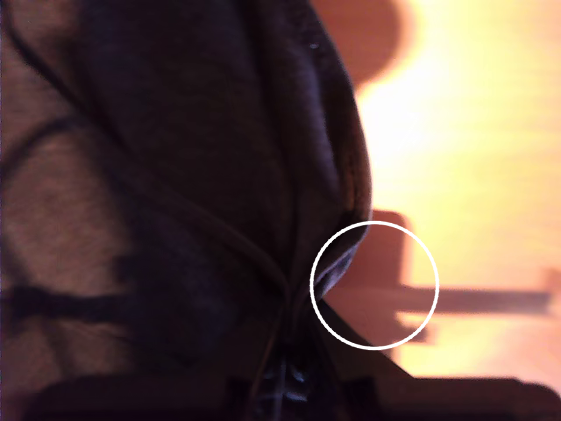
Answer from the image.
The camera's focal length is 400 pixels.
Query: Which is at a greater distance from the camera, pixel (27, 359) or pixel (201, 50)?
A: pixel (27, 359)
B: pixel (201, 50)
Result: A
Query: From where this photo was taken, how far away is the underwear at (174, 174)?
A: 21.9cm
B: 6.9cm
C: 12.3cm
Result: C
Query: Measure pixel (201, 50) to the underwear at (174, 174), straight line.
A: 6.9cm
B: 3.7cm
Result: B
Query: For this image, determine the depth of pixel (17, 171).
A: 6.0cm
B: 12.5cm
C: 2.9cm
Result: B
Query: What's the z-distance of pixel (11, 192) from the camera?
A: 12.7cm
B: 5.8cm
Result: A
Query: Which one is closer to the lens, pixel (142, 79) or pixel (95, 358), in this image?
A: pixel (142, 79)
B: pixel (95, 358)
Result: A
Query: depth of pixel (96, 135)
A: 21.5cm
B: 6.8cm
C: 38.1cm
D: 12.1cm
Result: D
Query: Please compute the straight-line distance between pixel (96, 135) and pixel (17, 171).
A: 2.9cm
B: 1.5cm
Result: A
